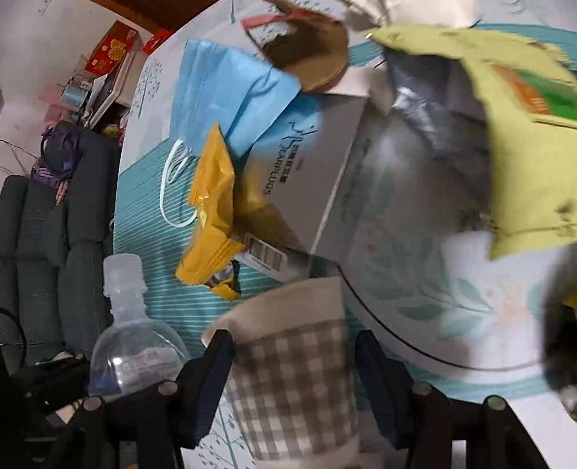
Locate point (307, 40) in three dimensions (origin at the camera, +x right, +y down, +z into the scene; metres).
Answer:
(0.011, -0.128, 0.145)

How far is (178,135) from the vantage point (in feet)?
0.539

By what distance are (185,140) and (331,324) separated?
5.73 inches

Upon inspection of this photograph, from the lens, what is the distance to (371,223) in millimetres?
132

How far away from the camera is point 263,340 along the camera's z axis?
0.102 metres

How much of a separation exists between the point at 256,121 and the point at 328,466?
0.173 m

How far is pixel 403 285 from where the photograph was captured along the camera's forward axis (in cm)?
11.9

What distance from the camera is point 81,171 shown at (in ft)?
3.951

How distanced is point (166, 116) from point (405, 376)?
0.304 meters

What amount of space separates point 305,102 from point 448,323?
0.447 ft

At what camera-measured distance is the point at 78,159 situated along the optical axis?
1.205 meters

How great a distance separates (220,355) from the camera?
0.302ft

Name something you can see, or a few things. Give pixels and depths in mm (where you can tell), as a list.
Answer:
- grey checked paper cup (297, 394): 93 mm
- bottle (133, 349): 126 mm
- green-yellow wrapper (549, 146)

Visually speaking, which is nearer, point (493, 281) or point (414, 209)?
point (493, 281)

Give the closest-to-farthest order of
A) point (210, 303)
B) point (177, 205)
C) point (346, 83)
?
1. point (346, 83)
2. point (210, 303)
3. point (177, 205)

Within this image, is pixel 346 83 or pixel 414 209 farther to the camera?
pixel 346 83

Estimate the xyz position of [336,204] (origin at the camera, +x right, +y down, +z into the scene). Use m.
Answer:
(0.024, -0.015, 0.132)

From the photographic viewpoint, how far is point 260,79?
0.124m
